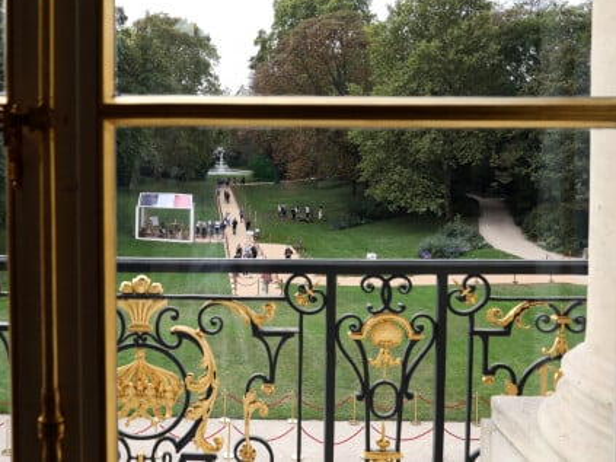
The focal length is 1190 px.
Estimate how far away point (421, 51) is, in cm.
131.6
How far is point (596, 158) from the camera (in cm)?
129.6
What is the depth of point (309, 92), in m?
1.307
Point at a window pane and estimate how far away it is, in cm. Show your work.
Pixel: (348, 188)
Endpoints: (117, 193), (589, 184)
Apparent span = √((589 − 117)² + (193 − 184)²) = 472 px
Physical span ≈ 52.6 cm
Depth = focal length × physical span / apparent span = 1190 × 52.6 / 472 = 132.6 cm
